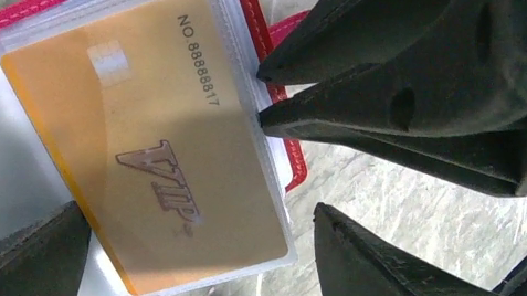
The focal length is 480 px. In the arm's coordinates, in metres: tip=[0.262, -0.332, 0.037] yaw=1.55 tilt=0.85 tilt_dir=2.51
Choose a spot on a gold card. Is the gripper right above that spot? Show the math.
Gold card: at (124, 85)
Where the gripper would land: (199, 211)
Offset right in the picture ≈ -0.025 m
Offset up in the picture ≈ 0.039 m
Picture right, in the arm's axes = (cos(yaw), sin(yaw)) = (cos(1.55), sin(1.55)) = (0.021, 1.000)
Picture up, in the arm's axes = (-sin(yaw), cos(yaw)) = (-1.000, 0.021)
Move = offset right * picture right + offset up * picture up = -0.025 * (0.021, 1.000) + 0.039 * (-1.000, 0.021) = (-0.040, -0.024) m
Goal = tip + move = (0.262, -0.332) + (-0.040, -0.024) = (0.222, -0.356) m
Distance to move = sqrt((-0.040)^2 + (-0.024)^2) = 0.047 m
Lined up (within 0.02 m)? 0.047 >= 0.02, so no
